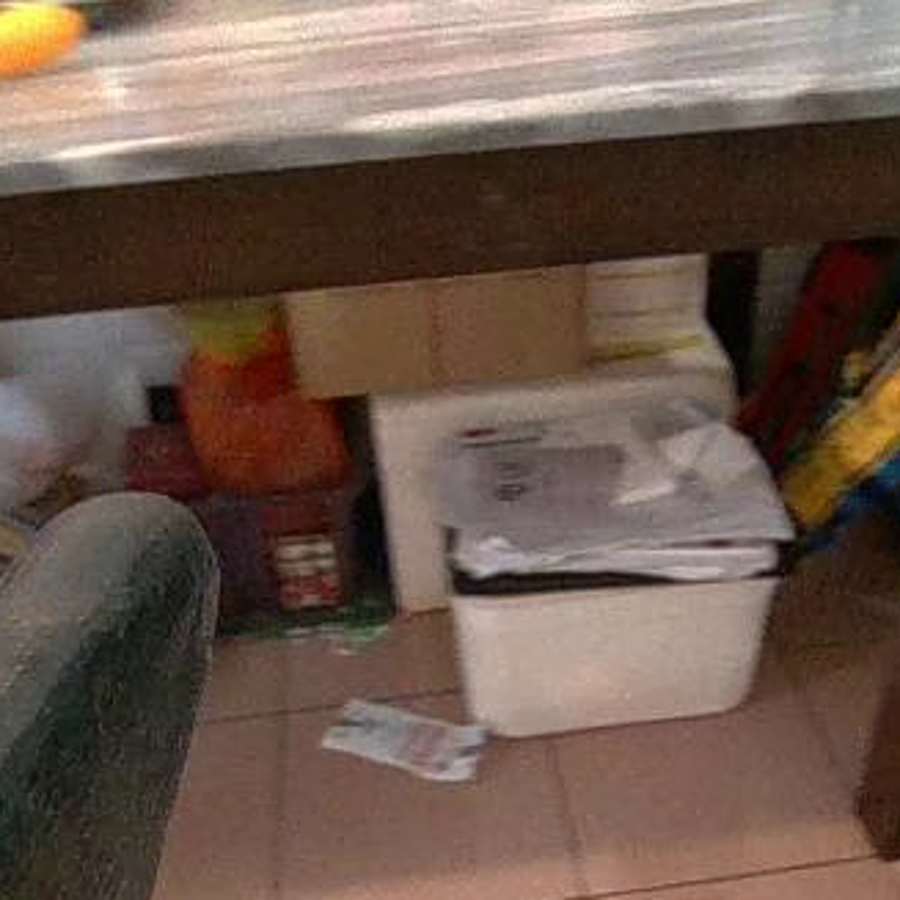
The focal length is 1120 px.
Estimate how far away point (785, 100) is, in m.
0.524
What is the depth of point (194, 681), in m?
0.095
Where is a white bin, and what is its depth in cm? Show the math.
Location: (568, 659)
Opposite edges: (461, 666), (757, 650)
Span in pixels = √((757 - 461)² + (666 - 650)²) = 296 px
Physical span ≈ 28.7 cm
Depth = focal length × physical span / span in pixels = 1120 × 28.7 / 296 = 108.6 cm
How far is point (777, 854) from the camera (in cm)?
100.3
